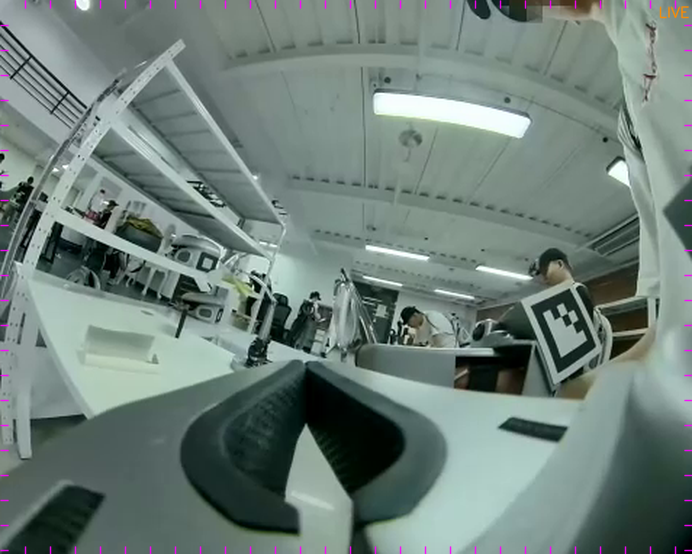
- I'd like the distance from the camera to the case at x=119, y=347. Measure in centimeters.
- approximately 32cm
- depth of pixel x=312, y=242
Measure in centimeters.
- approximately 453cm
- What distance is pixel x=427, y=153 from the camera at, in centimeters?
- approximately 210cm
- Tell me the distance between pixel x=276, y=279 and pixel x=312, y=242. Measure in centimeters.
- approximately 110cm
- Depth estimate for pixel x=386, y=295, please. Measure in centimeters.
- approximately 536cm
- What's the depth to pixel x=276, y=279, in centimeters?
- approximately 450cm
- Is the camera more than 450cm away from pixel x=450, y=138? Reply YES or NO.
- NO
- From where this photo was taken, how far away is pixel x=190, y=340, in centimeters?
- approximately 67cm
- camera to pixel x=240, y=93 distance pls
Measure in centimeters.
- approximately 153cm
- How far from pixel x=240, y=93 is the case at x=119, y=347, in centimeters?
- approximately 238cm
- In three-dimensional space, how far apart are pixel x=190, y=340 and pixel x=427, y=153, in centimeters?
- approximately 256cm
